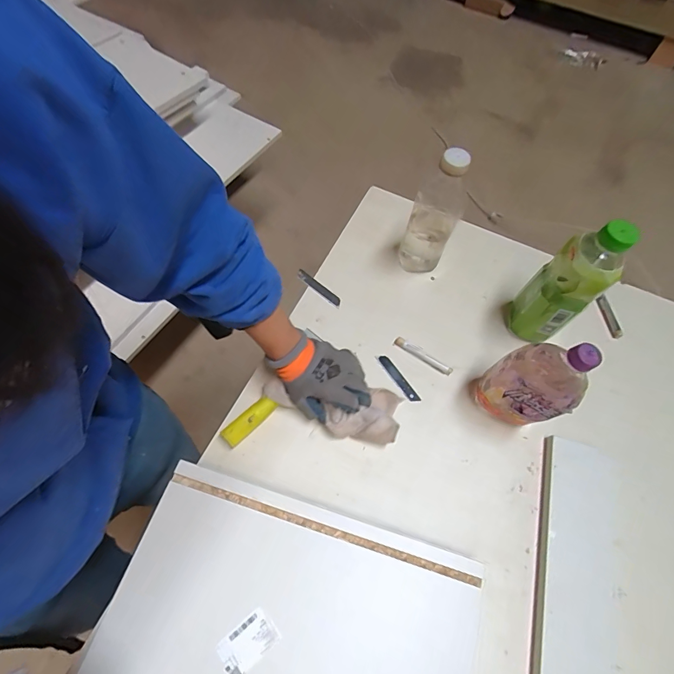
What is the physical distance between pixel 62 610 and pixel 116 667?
0.11 meters

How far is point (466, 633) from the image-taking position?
19.68 inches

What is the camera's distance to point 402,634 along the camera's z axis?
544 millimetres

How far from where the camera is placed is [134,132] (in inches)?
9.82

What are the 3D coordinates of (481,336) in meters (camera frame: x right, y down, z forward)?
(0.250, -0.001, 0.670)

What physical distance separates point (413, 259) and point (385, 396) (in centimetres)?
26.6

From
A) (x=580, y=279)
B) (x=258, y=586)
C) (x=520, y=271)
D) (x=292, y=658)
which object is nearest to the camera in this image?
(x=580, y=279)

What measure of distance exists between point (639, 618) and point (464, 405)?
33.1cm

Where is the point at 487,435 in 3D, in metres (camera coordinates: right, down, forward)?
(0.226, 0.147, 0.579)

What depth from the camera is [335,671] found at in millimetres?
545

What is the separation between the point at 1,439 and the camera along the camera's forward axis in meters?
0.22

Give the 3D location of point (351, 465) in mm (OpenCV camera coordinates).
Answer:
(21, 182, 547)

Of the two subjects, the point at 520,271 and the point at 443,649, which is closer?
the point at 443,649

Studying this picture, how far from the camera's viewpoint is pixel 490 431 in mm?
583

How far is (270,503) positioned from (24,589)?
0.24 metres

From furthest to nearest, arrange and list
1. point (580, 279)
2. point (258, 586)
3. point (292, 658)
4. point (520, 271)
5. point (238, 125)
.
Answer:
point (238, 125) > point (520, 271) > point (258, 586) > point (292, 658) > point (580, 279)

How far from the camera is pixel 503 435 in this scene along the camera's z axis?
0.58 meters

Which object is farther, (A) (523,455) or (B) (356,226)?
(B) (356,226)

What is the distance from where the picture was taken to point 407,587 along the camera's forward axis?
0.57m

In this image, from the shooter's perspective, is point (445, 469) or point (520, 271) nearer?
point (445, 469)

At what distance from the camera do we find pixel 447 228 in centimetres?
66.3

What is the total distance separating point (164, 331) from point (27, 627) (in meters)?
1.06

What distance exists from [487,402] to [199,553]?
1.717 feet
